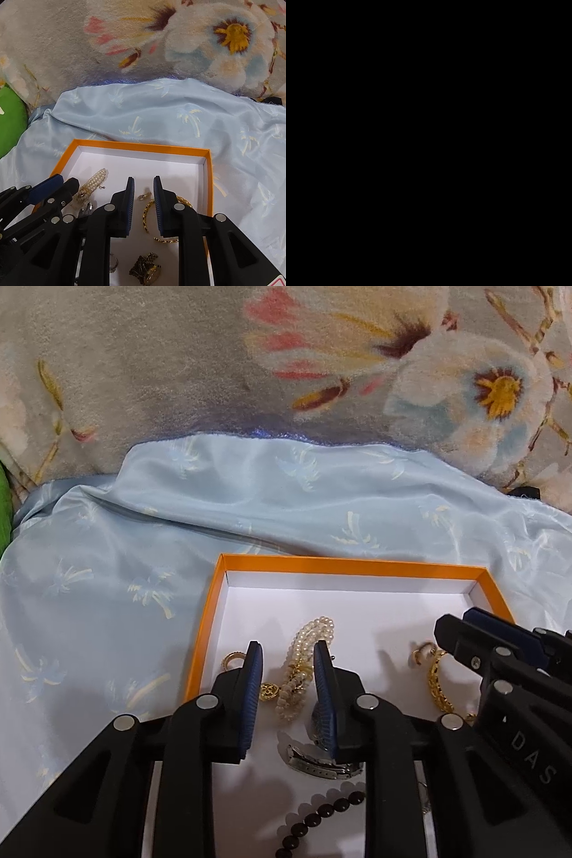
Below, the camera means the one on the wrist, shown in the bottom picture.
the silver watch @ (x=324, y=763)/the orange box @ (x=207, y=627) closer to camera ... The silver watch.
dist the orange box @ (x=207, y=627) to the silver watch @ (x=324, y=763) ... 10 centimeters.
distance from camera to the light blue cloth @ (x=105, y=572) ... 20 centimeters.
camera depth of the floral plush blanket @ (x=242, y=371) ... 21 centimeters.
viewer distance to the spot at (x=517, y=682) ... 6 centimeters.
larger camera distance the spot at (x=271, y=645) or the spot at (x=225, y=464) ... The spot at (x=225, y=464).
